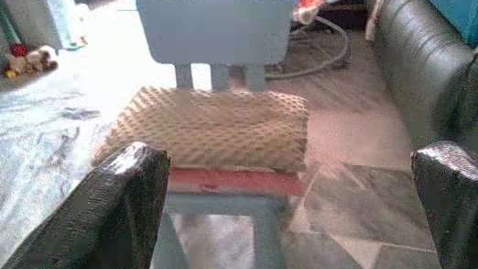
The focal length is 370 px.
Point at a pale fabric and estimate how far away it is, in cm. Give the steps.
Position in the image: (205, 128)
Edges: (112, 124), (306, 132)
Apparent span = sqrt((306 - 112)^2 + (132 - 124)^2) = 194 px
True span: about 43.4 cm
Depth = focal length * true span / apparent span = 370 * 43.4 / 194 = 82.8 cm
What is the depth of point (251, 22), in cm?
88.5
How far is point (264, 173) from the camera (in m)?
0.75
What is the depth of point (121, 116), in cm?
86.9
